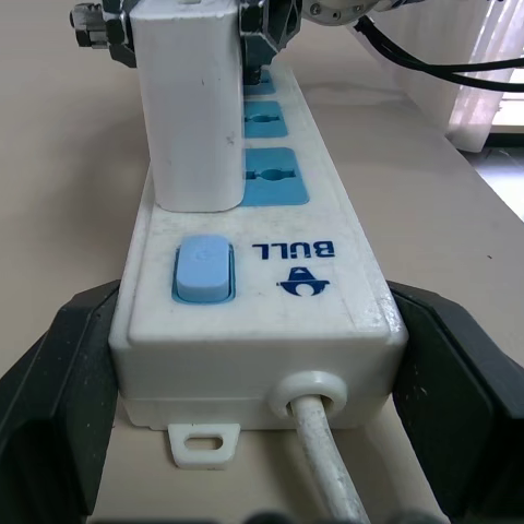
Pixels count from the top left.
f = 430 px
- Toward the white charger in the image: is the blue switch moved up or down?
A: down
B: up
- B
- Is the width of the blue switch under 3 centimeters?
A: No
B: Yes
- B
